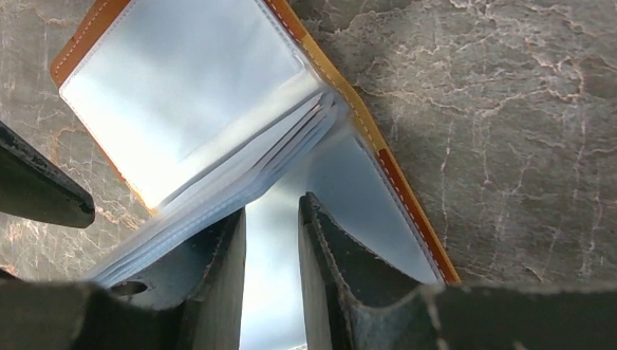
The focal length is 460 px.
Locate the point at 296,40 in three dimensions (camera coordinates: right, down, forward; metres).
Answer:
(-0.004, -0.041, 0.137)

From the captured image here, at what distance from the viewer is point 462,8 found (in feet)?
0.421

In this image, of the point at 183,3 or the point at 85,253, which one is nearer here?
the point at 183,3

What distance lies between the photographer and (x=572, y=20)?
11.7 centimetres

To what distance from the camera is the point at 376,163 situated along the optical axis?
0.142 metres

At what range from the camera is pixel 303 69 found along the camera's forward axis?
139 millimetres

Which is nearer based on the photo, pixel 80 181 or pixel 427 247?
pixel 427 247

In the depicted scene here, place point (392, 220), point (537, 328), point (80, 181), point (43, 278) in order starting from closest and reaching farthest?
point (537, 328) → point (392, 220) → point (80, 181) → point (43, 278)

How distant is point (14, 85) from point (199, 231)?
20.7 centimetres

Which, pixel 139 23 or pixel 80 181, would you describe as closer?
pixel 139 23

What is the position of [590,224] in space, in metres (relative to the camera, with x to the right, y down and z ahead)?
(0.071, 0.012, 0.121)

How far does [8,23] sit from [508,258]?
27.2cm

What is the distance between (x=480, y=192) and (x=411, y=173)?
2.0cm

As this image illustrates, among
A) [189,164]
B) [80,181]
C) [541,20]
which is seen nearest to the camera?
[541,20]

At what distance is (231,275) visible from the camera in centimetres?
10.1

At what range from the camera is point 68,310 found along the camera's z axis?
1.29 inches

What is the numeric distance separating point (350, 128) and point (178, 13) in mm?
66

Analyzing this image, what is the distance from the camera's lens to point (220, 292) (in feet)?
0.267

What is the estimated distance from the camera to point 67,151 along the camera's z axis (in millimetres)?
226

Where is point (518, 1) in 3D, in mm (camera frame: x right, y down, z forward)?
(55, -46, 122)

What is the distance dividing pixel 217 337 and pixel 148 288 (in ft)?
0.046

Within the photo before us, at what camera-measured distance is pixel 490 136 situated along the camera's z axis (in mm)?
130

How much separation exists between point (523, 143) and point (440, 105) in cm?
2.4
